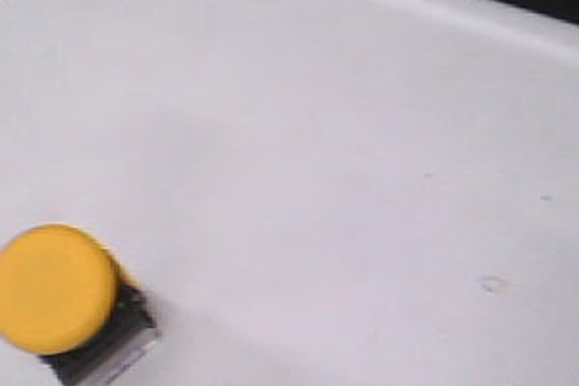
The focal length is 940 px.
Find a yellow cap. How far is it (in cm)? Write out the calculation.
Location: (53, 280)
Edges: (3, 335), (95, 244)
Span in the image = √((95 - 3)² + (335 - 244)²) = 129 px
Physical span ≈ 3.5 cm
Depth = focal length · physical span / span in the image = 940 · 3.5 / 129 = 25.5 cm
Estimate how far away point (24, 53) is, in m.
0.397
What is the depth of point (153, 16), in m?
0.400
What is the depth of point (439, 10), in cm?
39.4
